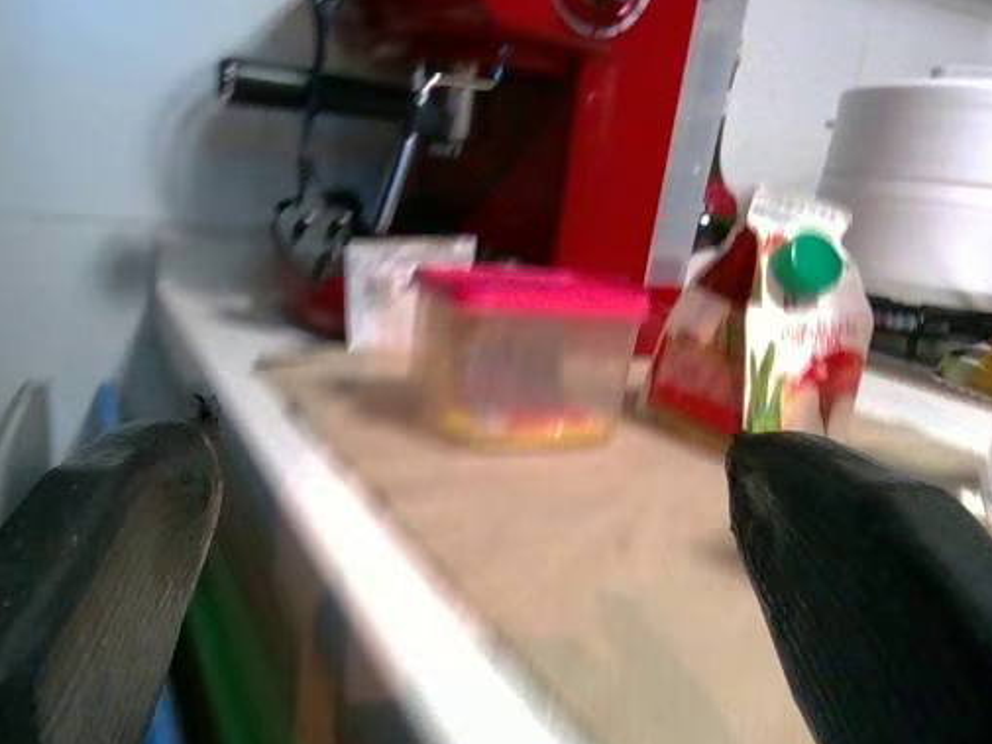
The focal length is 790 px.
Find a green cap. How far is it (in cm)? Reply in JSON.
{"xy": [806, 264], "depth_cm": 32.7}
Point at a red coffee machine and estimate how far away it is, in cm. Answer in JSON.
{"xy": [552, 38], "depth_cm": 43.4}
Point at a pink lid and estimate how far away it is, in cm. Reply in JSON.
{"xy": [531, 291], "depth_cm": 31.0}
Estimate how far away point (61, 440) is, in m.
0.59
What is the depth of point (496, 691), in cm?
17.6
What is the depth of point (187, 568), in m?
0.09
